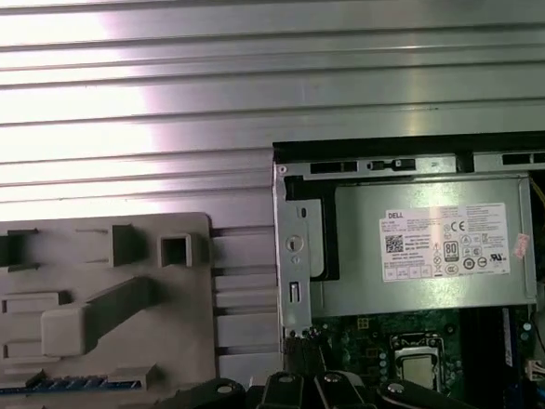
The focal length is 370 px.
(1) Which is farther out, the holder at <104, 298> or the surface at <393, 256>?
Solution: holder at <104, 298>
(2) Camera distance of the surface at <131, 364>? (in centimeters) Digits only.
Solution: 35.9
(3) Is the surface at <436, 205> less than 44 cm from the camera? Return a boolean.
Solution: true
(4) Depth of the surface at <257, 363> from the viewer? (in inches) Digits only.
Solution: 14.4
